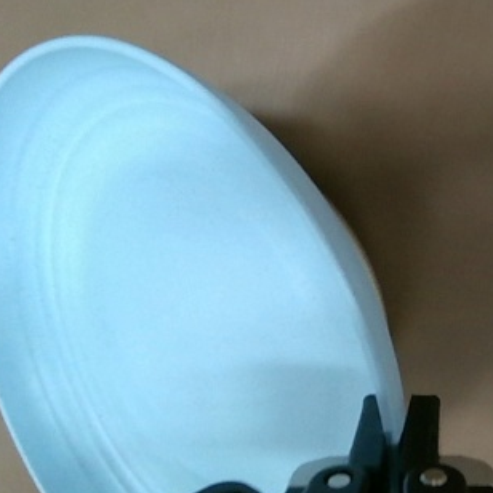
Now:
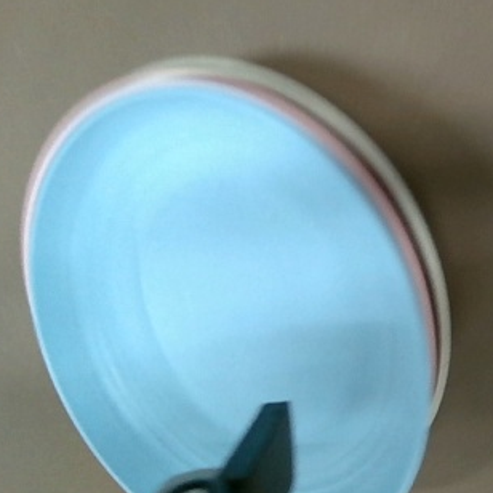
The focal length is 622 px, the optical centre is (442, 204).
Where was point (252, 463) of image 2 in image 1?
on the gripper
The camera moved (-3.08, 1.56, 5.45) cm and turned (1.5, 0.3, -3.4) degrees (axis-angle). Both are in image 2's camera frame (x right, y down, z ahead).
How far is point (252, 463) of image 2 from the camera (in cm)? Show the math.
Match in image 1: it moves with the camera, so can't triangulate
Depth ≈ 12.7 cm
